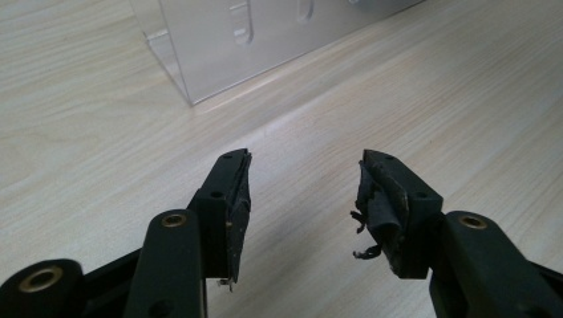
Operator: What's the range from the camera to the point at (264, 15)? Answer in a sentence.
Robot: The point at (264, 15) has a depth from the camera of 14.6 centimetres.
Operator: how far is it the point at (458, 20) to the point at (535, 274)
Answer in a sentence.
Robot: Measured point to point, the point at (458, 20) and the point at (535, 274) are 23.1 centimetres apart.
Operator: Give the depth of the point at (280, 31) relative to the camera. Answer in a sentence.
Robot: The distance from the camera to the point at (280, 31) is 16.2 centimetres.
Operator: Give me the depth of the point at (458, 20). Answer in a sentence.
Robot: Along the camera's viewing axis, the point at (458, 20) is 22.1 centimetres out.
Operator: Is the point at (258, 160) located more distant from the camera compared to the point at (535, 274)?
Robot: Yes.
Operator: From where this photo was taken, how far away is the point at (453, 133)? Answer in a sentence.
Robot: From the viewpoint of this photo, the point at (453, 133) is 16.8 centimetres away.
